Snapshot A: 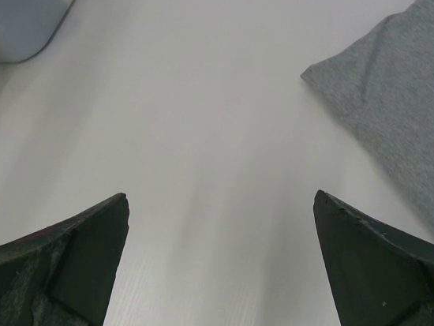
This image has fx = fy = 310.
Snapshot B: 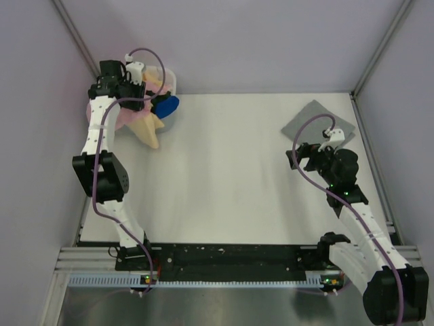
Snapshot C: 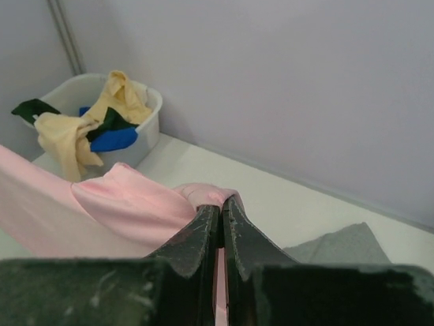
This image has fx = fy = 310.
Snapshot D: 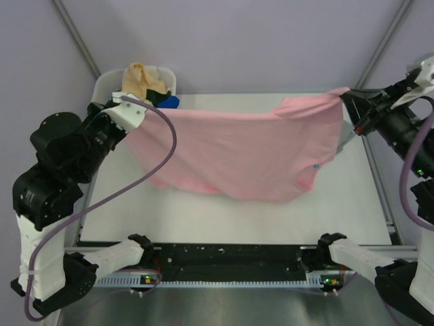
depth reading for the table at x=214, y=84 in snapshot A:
41.0 cm.
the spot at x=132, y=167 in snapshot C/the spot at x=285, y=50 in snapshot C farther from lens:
The spot at x=132, y=167 in snapshot C.
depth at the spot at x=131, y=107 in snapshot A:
43.9 cm.
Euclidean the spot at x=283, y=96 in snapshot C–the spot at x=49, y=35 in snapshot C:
70.4 cm.
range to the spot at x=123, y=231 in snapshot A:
14.4 cm.
